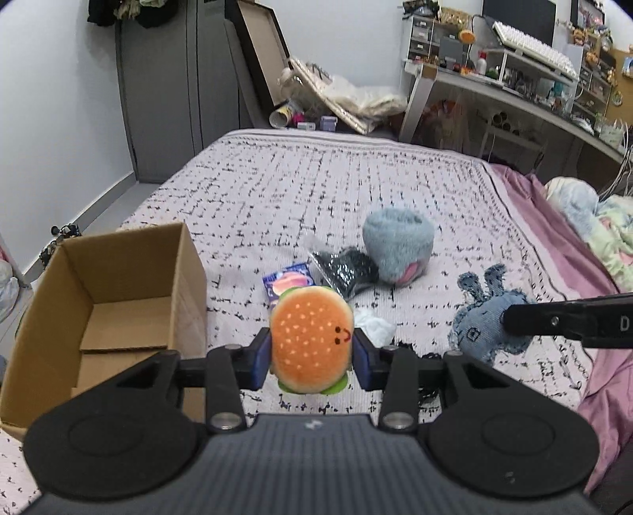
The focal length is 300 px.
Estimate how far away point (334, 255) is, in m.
0.32
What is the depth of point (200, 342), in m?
0.23
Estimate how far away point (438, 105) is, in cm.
91.2
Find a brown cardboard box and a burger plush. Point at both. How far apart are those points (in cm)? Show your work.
Brown cardboard box: pixel (115, 299), depth: about 28.4 cm
Burger plush: pixel (311, 321), depth: about 14.8 cm
Gap across the image: about 22.8 cm
Depth gap = 28.4 - 14.8 = 13.6 cm
Straight-line distance = sqrt(gap across the image^2 + depth gap^2) = sqrt(22.8^2 + 13.6^2) = 26.5 cm
